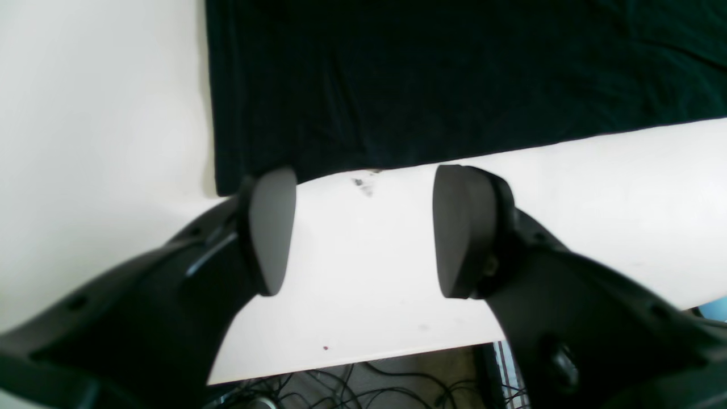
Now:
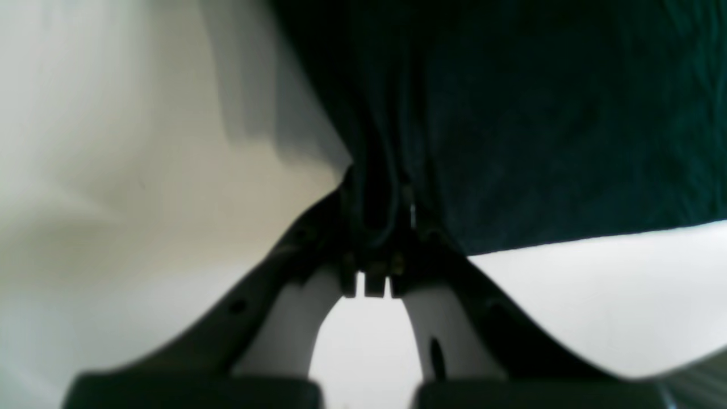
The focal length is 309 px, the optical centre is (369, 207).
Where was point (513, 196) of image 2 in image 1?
[429, 153]
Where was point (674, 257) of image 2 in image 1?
[615, 181]
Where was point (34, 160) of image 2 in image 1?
[131, 182]
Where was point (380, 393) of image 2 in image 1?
[349, 317]
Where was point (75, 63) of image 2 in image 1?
[148, 127]
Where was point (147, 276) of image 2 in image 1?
hidden
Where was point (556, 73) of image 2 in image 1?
[445, 59]
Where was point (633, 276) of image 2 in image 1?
[570, 203]
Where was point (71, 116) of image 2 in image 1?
[147, 155]
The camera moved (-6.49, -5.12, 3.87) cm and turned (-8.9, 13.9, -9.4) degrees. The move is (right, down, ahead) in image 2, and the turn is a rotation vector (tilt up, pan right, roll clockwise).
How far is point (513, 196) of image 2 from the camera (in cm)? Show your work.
In image 1: (429, 153)
Lens distortion: small
With the camera's turn undone = (429, 153) rotated by (8.9, -13.9, 9.4) degrees = (366, 108)
Shift in x = 366 - 513 = -147 px
Pixels from centre = 366 - 369 = -3 px
Depth = (focal length × move right - pixels from centre × move ahead) / shift = (309 × (-6.49) - (-3) × 3.87) / (-147) = (-2005.41 - (-11.61)) / (-147) = -1993.8 / (-147) = 13.6 cm
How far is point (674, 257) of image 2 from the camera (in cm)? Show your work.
In image 1: (615, 181)
Lens distortion: small
With the camera's turn undone = (615, 181) rotated by (8.9, -13.9, 9.4) degrees = (518, 169)
Shift in x = 518 - 674 = -156 px
Pixels from centre = 518 - 369 = 149 px
Depth = (focal length × move right - pixels from centre × move ahead) / shift = (309 × (-6.49) - 149 × 3.87) / (-156) = (-2005.41 - 576.63) / (-156) = -2582.04 / (-156) = 16.6 cm
